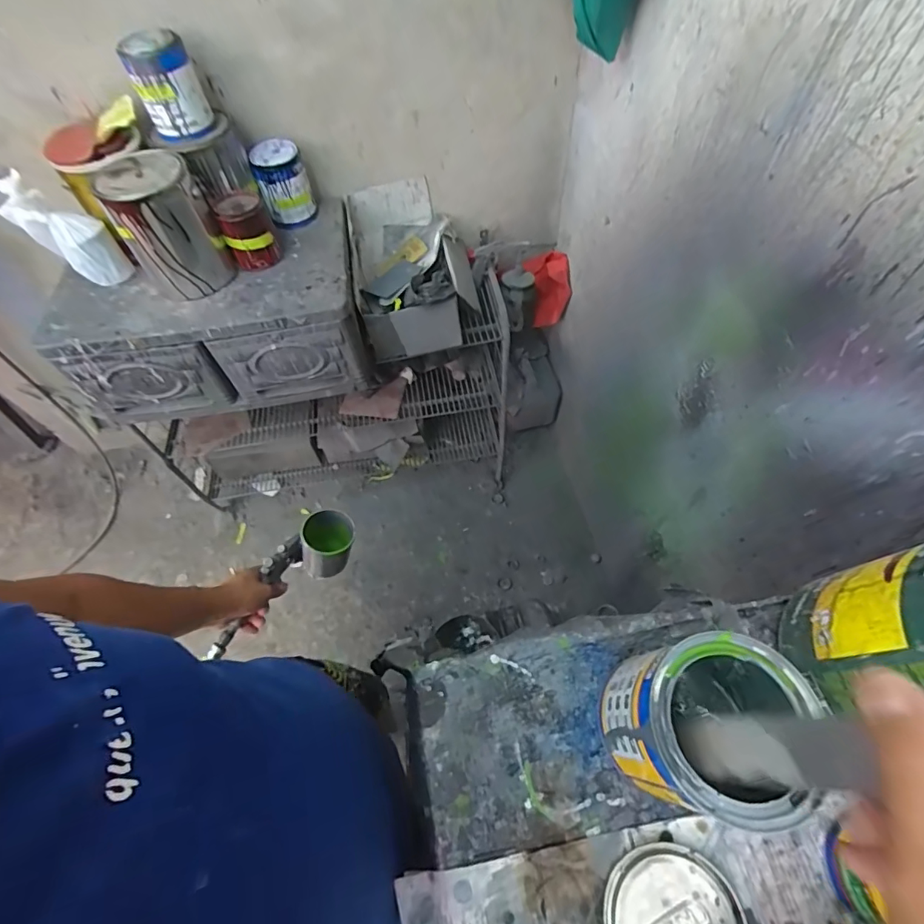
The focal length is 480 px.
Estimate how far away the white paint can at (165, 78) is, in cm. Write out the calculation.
Edge pixels: (142, 30), (191, 138)
True size ≈ 20.3 cm
Apparent size = √((191 − 142)² + (138 − 30)²) = 119 px
Distance = focal length × true size / apparent size = 480 × 20.3 / 119 = 81.9 cm
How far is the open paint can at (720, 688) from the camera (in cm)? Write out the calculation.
Edge pixels: (600, 710), (828, 710)
True size ≈ 16.5 cm
Apparent size = 828 − 600 = 228 px
Distance = focal length × true size / apparent size = 480 × 16.5 / 228 = 34.7 cm
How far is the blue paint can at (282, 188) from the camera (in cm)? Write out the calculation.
Edge pixels: (265, 139), (300, 225)
True size ≈ 20.1 cm
Apparent size = √((300 − 265)² + (225 − 139)²) = 93 px
Distance = focal length × true size / apparent size = 480 × 20.1 / 93 = 103.7 cm
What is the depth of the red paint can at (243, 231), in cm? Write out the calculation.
Edge pixels: (232, 192), (268, 269)
True size ≈ 17.1 cm
Apparent size = √((268 − 232)² + (269 − 192)²) = 85 px
Distance = focal length × true size / apparent size = 480 × 17.1 / 85 = 96.6 cm
